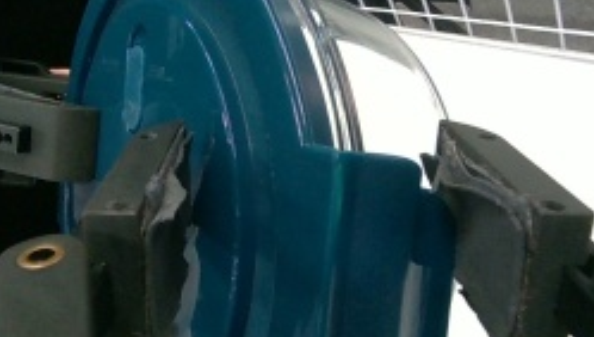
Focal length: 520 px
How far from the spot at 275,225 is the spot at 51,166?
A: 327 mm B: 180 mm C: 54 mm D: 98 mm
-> D
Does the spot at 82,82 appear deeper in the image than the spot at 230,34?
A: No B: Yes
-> B
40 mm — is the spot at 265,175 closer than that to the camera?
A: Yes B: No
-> B
